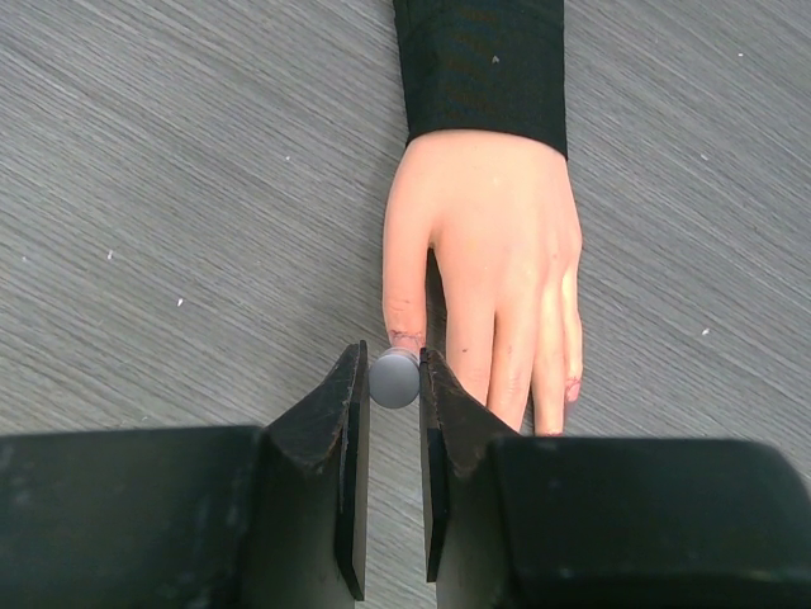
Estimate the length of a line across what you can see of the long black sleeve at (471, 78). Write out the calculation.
Actual size ≈ 6.7 cm
Endpoints: (402, 78), (563, 78)
Size in the image = 563 - 402 = 161 px
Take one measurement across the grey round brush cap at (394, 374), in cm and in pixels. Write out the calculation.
Actual size ≈ 1.7 cm
Endpoints: (394, 348), (394, 407)
Size in the image = 407 - 348 = 59 px
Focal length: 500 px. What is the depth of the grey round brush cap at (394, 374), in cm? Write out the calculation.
Distance = focal length × actual size / size in the image = 500 × 1.7 / 59 = 14.4 cm
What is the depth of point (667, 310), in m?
0.243
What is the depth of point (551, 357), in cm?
20.5
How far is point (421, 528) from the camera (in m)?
0.214
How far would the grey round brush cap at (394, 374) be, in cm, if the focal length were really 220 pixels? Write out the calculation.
Distance = focal length × actual size / size in the image = 220 × 1.7 / 59 = 6.3 cm
